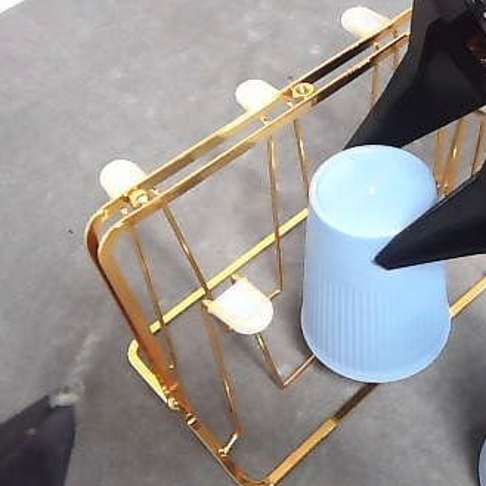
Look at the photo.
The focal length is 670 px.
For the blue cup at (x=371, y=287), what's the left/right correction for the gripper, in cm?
The sideways correction needed to align the end effector with the blue cup at (x=371, y=287) is 3.8 centimeters to the right.
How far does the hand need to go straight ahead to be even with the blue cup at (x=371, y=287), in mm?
Projected onto the approach axis, the distance from the fingertips to the blue cup at (x=371, y=287) comes to 168 millimeters.
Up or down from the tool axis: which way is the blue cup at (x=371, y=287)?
In the gripper frame, pointing straight at the blue cup at (x=371, y=287) requires the gripper to move down.
